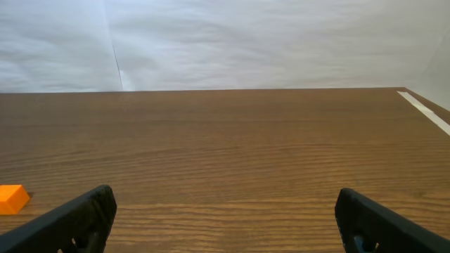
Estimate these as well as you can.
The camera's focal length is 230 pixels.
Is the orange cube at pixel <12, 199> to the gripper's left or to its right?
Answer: left
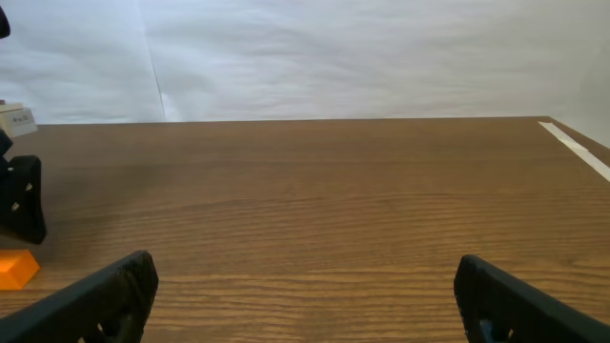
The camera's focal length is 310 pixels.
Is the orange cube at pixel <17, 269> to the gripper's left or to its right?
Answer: left
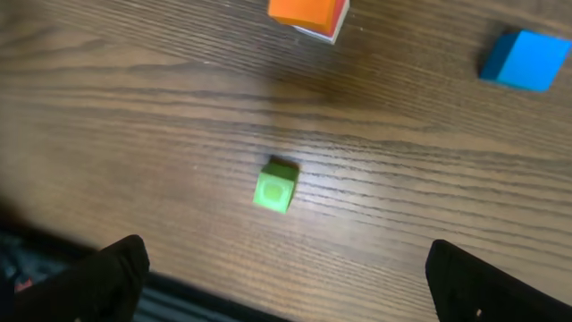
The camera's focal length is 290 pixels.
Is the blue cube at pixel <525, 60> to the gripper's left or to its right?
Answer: right
